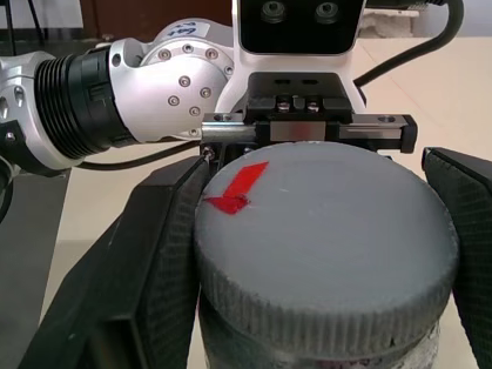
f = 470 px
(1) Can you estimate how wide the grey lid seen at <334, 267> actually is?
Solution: 44 millimeters
